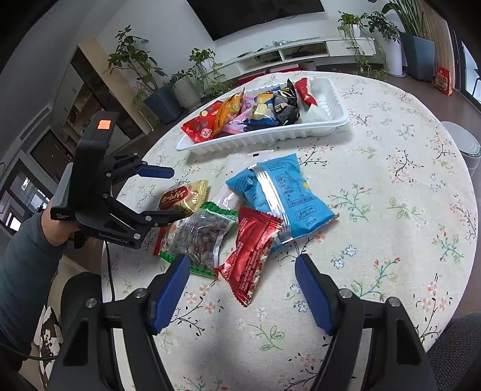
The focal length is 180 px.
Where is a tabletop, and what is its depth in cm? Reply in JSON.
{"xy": [391, 210], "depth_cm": 12.4}
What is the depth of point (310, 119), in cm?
20.7
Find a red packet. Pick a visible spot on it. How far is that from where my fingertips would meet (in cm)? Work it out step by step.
Where the fingertips would meet: pixel (242, 259), depth: about 12.9 cm
Red packet: pixel (252, 250), depth: about 13.1 cm
Forward = object depth - fingertip depth = 13.1 - 12.9 = 0.2 cm
Right of the fingertips: about 0.7 cm
Down from the fingertips: about -0.7 cm
Distance = sqrt(forward^2 + right^2 + down^2) = sqrt(0.2^2 + 0.7^2 + (-0.7)^2) = 1.0 cm
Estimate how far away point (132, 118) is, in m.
2.366
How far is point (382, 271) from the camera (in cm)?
10.3
